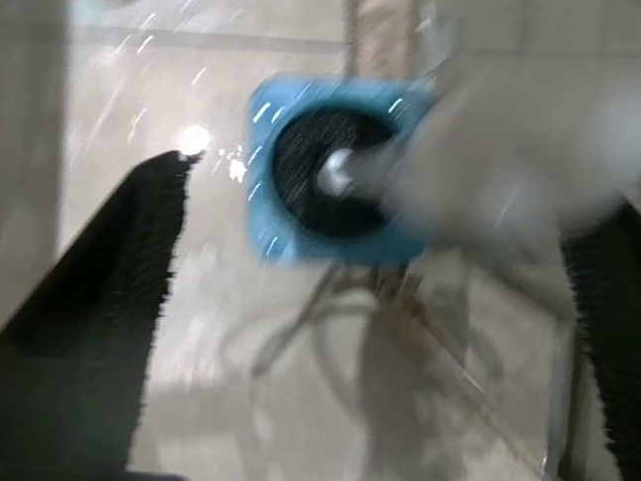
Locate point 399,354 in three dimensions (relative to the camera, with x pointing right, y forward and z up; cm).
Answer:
(6.4, 53.0, -9.3)

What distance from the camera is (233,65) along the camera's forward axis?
1.578ft

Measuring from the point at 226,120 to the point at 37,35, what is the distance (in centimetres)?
15.9

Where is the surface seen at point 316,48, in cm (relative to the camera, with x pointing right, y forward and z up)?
(-0.4, 47.8, 14.7)

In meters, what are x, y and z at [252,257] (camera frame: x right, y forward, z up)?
(-0.055, 0.508, -0.013)

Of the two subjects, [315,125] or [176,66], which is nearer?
[315,125]

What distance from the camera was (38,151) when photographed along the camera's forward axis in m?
0.491

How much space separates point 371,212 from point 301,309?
0.179 m

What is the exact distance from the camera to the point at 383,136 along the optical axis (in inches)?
13.88

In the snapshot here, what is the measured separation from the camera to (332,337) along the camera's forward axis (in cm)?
52.3

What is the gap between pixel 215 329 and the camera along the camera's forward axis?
51.7 centimetres

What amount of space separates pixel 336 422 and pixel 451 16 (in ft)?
1.103

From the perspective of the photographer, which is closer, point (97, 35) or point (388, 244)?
point (388, 244)

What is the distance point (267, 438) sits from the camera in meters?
0.533

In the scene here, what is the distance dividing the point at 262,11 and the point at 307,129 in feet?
0.580

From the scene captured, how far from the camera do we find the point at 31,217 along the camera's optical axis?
0.499 m

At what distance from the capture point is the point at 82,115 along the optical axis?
1.597 feet

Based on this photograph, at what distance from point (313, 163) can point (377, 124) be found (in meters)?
0.041

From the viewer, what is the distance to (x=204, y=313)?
1.686 ft

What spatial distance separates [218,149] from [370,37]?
0.144m

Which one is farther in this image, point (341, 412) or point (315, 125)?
point (341, 412)
